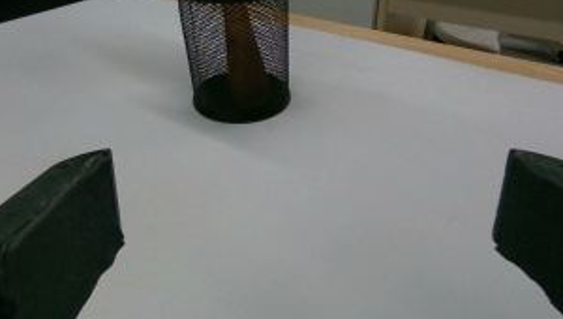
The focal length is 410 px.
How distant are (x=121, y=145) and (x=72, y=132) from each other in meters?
0.049

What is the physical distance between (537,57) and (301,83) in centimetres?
189.8

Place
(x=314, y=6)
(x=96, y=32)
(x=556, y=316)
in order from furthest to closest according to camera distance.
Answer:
(x=314, y=6) > (x=96, y=32) > (x=556, y=316)

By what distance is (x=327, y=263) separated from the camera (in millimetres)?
210

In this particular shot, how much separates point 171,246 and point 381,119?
0.620 feet

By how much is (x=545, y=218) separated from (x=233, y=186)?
19.5cm

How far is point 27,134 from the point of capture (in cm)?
30.6

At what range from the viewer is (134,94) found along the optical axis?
14.06 inches

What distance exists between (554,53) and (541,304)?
6.825 ft

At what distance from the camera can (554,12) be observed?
121.1 centimetres

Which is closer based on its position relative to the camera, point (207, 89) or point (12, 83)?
point (207, 89)

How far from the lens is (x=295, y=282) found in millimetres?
200

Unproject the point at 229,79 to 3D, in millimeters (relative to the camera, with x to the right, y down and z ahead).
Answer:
(-38, -59, 298)

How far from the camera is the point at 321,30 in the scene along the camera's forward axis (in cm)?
52.7

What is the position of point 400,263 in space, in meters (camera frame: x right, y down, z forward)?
(0.060, 0.052, 0.209)

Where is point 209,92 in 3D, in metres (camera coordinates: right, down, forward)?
(-0.055, -0.051, 0.309)

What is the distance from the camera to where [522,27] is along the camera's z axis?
1.284 m

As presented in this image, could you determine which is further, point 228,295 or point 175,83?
point 175,83

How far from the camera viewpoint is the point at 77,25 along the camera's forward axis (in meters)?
0.513

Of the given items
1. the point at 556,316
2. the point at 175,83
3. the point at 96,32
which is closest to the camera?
the point at 556,316

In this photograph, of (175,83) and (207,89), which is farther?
(175,83)

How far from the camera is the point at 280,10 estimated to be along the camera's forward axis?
284 millimetres

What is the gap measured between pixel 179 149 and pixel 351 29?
0.335m
